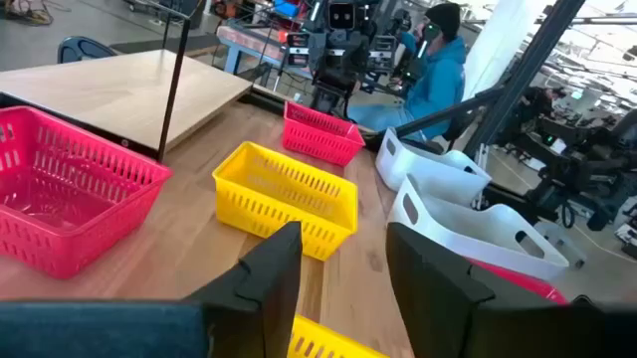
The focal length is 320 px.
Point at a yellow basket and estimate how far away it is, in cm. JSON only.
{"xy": [317, 192], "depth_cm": 41.9}
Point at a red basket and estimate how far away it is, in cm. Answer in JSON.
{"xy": [81, 187], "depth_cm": 30.4}
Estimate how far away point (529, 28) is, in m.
2.824
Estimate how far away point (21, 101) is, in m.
0.311
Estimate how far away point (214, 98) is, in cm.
52.8
